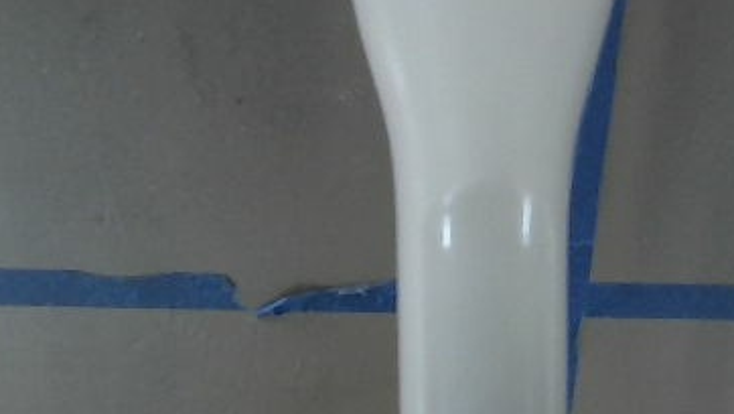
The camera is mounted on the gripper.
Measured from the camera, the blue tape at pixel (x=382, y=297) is 238 millimetres away.
